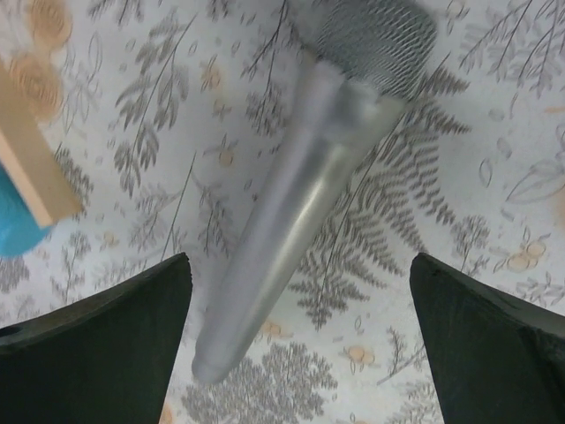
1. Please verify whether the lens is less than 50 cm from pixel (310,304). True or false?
true
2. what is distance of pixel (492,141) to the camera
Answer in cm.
around 16.7 cm
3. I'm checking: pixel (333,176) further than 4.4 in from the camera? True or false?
true
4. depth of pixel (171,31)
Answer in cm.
around 19.7 cm
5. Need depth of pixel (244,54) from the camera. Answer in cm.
around 18.9 cm
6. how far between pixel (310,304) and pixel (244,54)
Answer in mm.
around 142 mm
